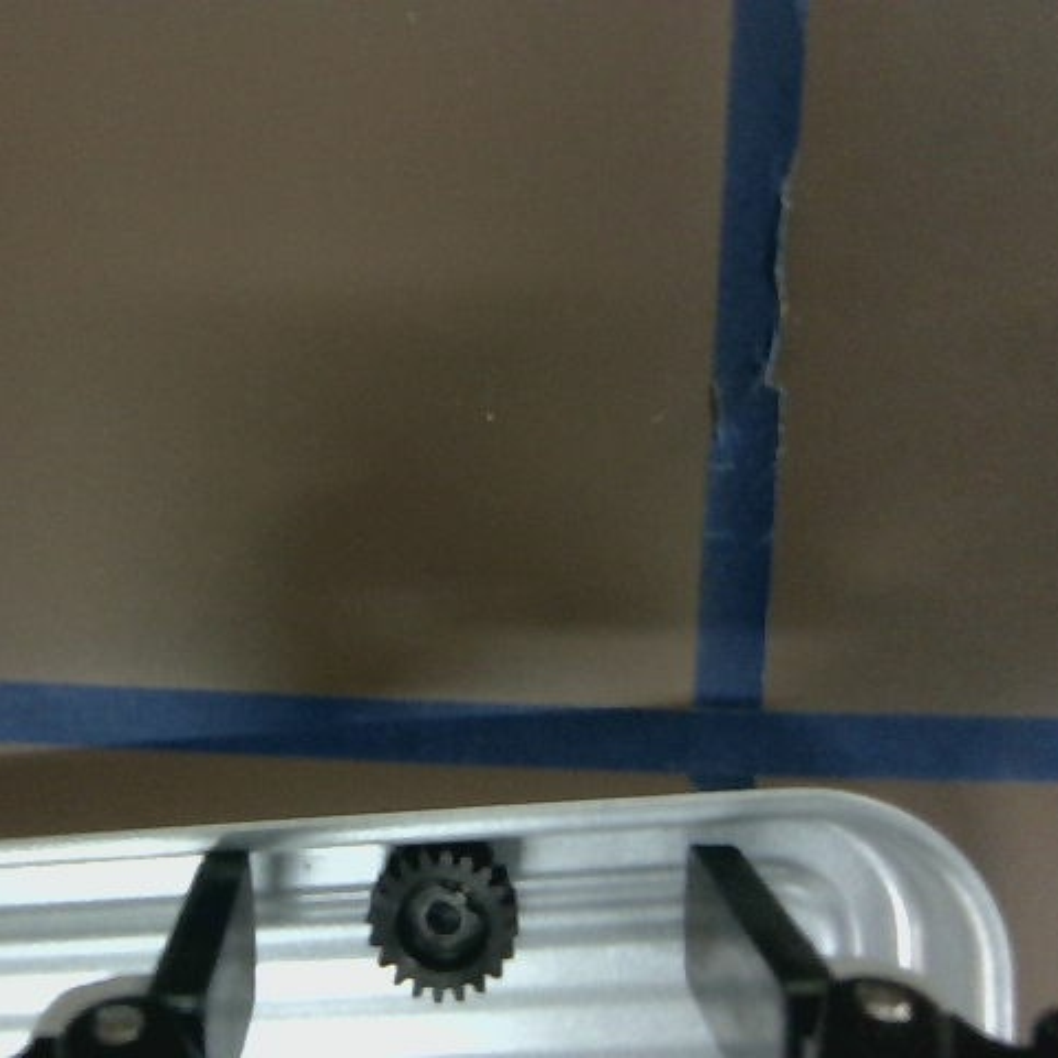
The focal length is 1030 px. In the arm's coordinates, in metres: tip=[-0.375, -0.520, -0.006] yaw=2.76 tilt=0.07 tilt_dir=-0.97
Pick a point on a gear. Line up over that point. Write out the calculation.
Gear: pixel (441, 915)
Going straight down, the gripper lands at: (465, 898)
Gap right in the image ≈ -0.003 m
Gap up in the image ≈ 0.003 m
Image right, in the arm's axes = (cos(yaw), sin(yaw)) = (cos(2.76), sin(2.76)) = (-0.928, 0.372)
Image up, in the arm's axes = (-sin(yaw), cos(yaw)) = (-0.372, -0.928)
Move = gap right × image right + gap up × image up = -0.003 × (-0.928, 0.372) + 0.003 × (-0.372, -0.928) = (0.002, -0.004) m
Goal = tip + move = (-0.375, -0.520) + (0.002, -0.004) = (-0.373, -0.524) m
Distance to move = √(0.002² + (-0.004)²) = 0.004 m
Lined up to begin with (within 0.02 m)? 0.004 < 0.02, so yes
